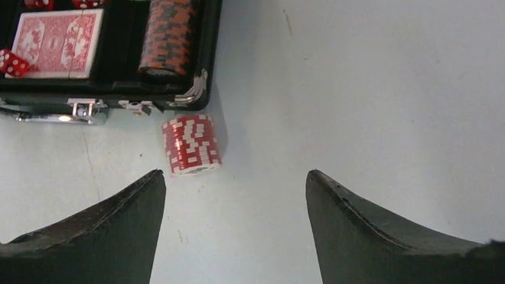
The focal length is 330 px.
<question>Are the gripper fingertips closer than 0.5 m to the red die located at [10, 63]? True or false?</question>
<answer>true</answer>
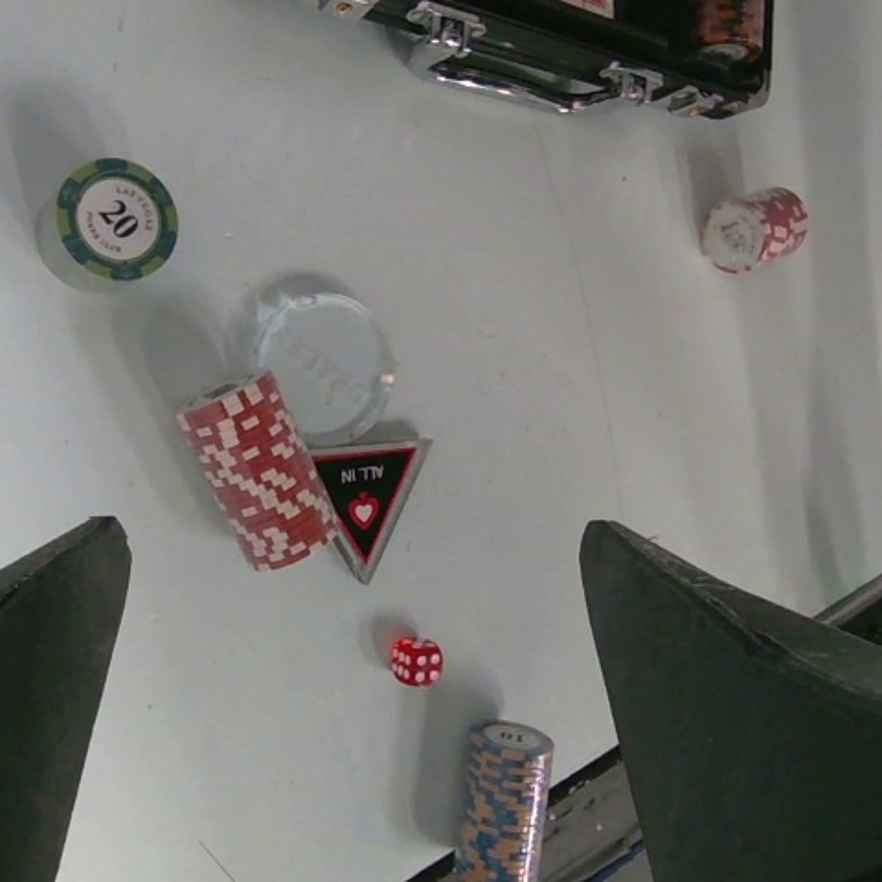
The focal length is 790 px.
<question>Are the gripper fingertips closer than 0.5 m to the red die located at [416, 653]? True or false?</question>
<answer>true</answer>
